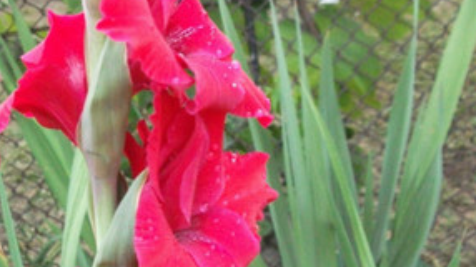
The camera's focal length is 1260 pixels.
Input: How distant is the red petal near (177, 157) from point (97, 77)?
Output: 2.0 in.
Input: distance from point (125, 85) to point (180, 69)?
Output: 1.1 in.
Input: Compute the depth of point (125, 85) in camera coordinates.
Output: 21.9 in.
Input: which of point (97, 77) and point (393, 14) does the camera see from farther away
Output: Point (393, 14).
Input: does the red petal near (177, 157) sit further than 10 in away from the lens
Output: Yep.
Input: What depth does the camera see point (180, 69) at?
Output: 21.3 in.
